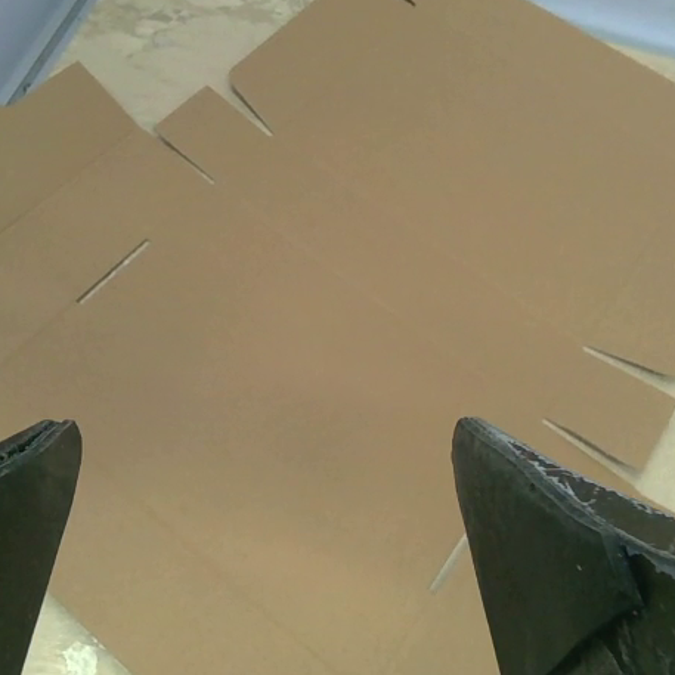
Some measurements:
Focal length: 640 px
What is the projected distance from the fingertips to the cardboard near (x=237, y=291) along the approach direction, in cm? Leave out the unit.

20.0

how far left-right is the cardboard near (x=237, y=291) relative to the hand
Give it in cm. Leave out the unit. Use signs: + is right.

-2.9

